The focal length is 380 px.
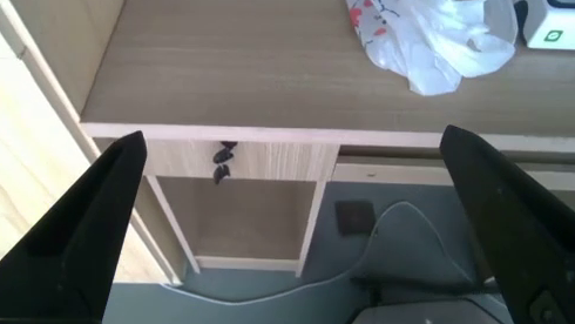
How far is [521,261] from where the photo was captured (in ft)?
0.32

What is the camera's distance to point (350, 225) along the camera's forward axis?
3.710ft

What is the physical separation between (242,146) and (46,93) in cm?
22.3

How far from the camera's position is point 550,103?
492 mm

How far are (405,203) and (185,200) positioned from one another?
66.4 cm

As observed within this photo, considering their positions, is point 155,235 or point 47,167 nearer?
point 47,167

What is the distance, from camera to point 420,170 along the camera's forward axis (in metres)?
0.56

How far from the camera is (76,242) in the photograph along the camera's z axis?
3.26 inches

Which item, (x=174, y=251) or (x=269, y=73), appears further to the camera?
(x=174, y=251)

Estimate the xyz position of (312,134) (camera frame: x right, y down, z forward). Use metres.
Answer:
(0.028, -0.031, 0.446)

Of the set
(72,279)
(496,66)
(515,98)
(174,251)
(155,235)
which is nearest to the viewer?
(72,279)

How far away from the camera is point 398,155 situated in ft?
1.81

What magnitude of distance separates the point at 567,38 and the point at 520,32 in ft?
0.17

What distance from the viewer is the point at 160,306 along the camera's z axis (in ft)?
3.21

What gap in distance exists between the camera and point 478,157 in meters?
0.11

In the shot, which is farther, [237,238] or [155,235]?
[237,238]

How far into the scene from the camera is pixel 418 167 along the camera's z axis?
54.6 centimetres

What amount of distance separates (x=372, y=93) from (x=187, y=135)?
228 mm

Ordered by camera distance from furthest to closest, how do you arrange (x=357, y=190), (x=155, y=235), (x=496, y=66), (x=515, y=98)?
(x=357, y=190) > (x=155, y=235) > (x=515, y=98) > (x=496, y=66)

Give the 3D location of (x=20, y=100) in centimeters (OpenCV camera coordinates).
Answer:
(-27.0, -6.2, 37.0)

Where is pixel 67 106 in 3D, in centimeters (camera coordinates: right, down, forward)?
(-24.0, -6.1, 40.5)

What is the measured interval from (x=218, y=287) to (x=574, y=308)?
101.3cm

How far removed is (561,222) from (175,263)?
919 mm
